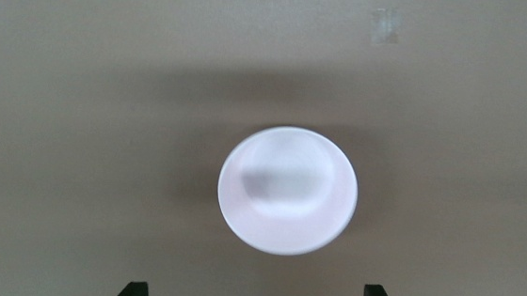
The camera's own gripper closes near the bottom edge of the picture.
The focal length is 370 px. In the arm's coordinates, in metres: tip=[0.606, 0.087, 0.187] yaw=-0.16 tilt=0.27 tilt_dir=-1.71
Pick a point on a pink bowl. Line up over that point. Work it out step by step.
Pink bowl: pixel (288, 191)
Going straight down, the gripper lands at: (268, 147)
Gap right in the image: about 0.019 m
Gap up in the image: about -0.047 m
Image right, in the arm's axes = (cos(yaw), sin(yaw)) = (cos(-0.16), sin(-0.16)) = (0.987, -0.159)
Image up, in the arm's axes = (-sin(yaw), cos(yaw)) = (0.159, 0.987)
Move = gap right * image right + gap up * image up = 0.019 * (0.987, -0.159) + (-0.047) * (0.159, 0.987) = (0.011, -0.049) m
Goal = tip + move = (0.606, 0.087) + (0.011, -0.049) = (0.617, 0.038) m
Length of the move = sqrt(0.011^2 + (-0.049)^2) = 0.050 m
Lined up already (within 0.02 m)? 0.050 >= 0.02, so no
